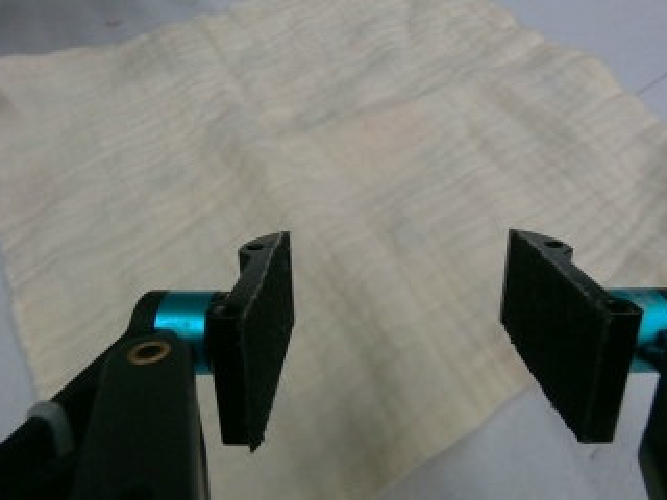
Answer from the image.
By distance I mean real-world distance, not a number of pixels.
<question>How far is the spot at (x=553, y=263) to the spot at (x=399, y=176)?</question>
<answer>12.1 centimetres.</answer>
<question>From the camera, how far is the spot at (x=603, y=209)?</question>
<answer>17.6 centimetres.</answer>
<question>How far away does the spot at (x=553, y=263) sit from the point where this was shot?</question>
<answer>8.3 centimetres.</answer>
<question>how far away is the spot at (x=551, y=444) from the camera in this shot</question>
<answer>13.4 centimetres.</answer>
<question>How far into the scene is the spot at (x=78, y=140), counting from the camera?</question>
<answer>23.7 centimetres.</answer>
